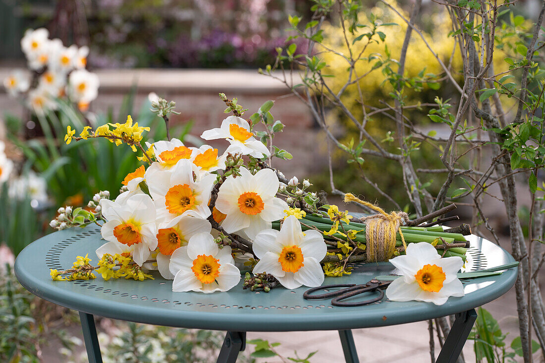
Operator: Distance of the bouquet of daffodils at <227, 215> from the lens (mm)? Leave out the unit.
Robot: 890
Operator: Give your best guess for how wide the bouquet of daffodils at <227, 215> is. Report lengths in mm. Leave out the unit.
Robot: 198
Operator: I'm curious how long the bouquet of daffodils at <227, 215> is. Report lengths in mm. Leave out the unit.
Robot: 432
